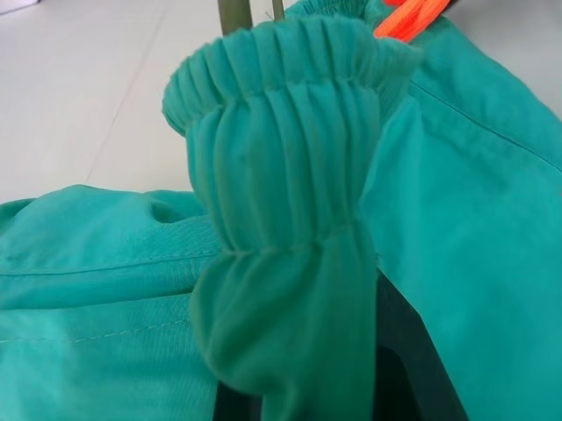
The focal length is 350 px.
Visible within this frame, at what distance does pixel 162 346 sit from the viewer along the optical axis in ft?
0.286

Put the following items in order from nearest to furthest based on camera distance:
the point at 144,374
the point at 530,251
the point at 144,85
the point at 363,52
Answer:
the point at 363,52
the point at 144,374
the point at 530,251
the point at 144,85

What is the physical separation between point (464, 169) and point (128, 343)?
161 millimetres

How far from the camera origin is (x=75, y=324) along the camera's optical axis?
0.098 metres

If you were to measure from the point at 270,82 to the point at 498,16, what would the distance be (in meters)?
0.258

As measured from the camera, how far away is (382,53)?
0.061m

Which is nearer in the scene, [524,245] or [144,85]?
[524,245]

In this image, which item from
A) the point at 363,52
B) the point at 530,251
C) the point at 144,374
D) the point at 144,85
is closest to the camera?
the point at 363,52

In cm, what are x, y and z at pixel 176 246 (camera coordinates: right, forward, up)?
(-2.9, 9.7, -0.9)

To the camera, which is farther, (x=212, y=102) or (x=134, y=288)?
(x=134, y=288)

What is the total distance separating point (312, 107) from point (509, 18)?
0.835 ft

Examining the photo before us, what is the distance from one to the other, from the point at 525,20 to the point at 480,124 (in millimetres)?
116

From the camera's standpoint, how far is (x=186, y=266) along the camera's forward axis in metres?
0.094

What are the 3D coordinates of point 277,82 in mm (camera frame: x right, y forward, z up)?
(-1, 61, 23)

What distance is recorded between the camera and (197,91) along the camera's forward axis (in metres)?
0.063

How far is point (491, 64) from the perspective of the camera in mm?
190

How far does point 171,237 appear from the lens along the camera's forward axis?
0.325 feet

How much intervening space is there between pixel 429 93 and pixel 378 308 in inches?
6.36

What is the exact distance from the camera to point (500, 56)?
21.2 centimetres

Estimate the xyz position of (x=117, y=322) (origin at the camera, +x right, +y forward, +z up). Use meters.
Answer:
(-0.044, 0.094, -0.030)

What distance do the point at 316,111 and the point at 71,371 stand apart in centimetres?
9.5

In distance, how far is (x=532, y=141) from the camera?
165 millimetres

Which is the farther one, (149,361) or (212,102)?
(149,361)
